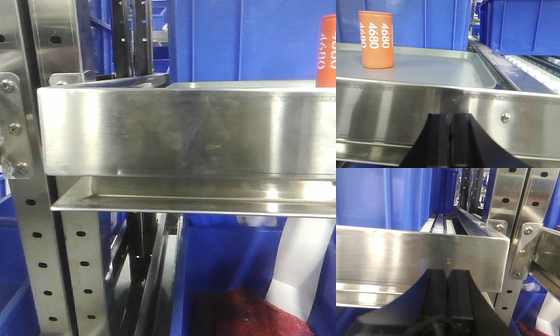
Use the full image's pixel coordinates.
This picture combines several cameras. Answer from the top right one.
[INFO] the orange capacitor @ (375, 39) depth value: 25.2 cm
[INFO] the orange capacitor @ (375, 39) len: 8.2 cm
